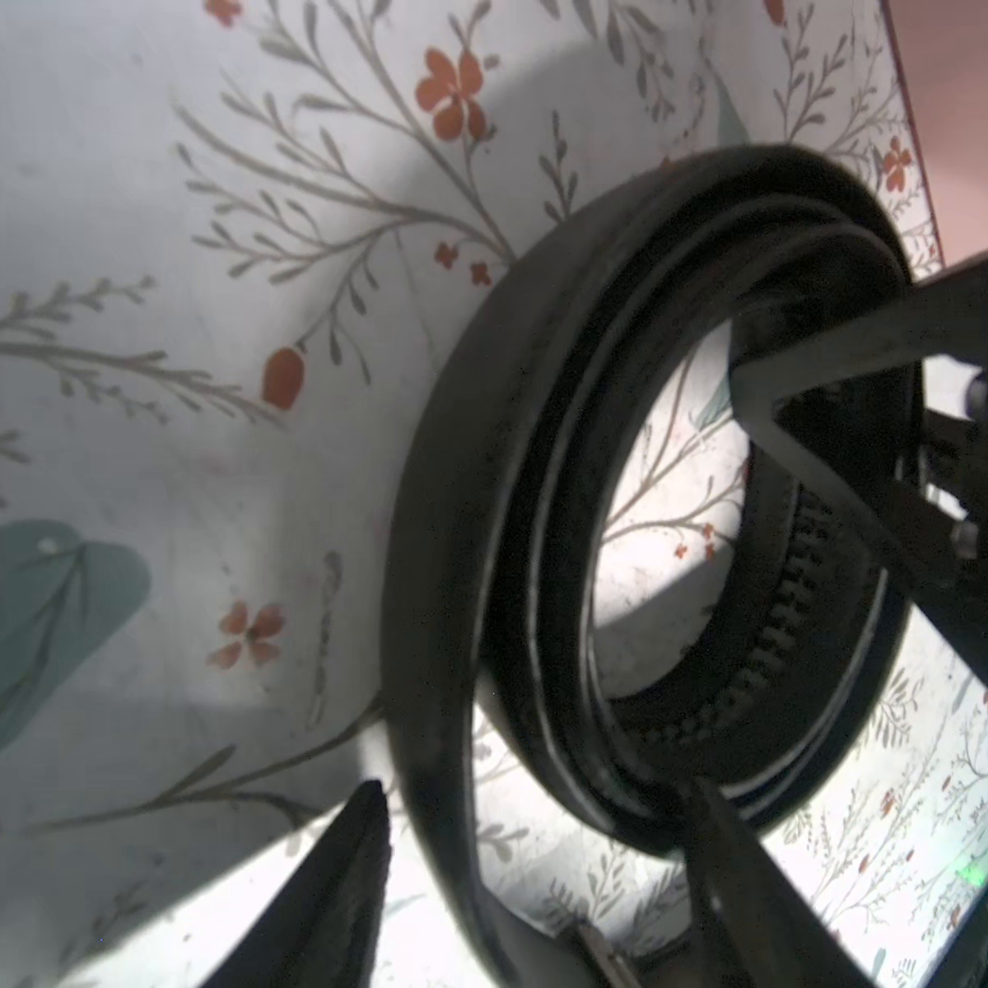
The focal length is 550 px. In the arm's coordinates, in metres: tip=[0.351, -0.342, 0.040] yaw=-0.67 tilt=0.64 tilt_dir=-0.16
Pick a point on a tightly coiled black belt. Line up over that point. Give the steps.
Tightly coiled black belt: at (749, 235)
Spot straight below the gripper: (475, 741)
Gap right in the image ≈ 0.035 m
Gap up in the image ≈ 0.089 m
Image right, in the arm's axes = (cos(yaw), sin(yaw)) = (cos(-0.67), sin(-0.67)) = (0.784, -0.621)
Image up, in the arm's axes = (-sin(yaw), cos(yaw)) = (0.621, 0.784)
Move = gap right × image right + gap up × image up = 0.035 × (0.784, -0.621) + 0.089 × (0.621, 0.784) = (0.083, 0.048) m
Target = tip + move = (0.351, -0.342) + (0.083, 0.048) = (0.434, -0.294) m
Distance to move = √(0.083² + 0.048²) = 0.096 m
Lined up to begin with (within 0.02 m)? 0.096 ≥ 0.02, so no
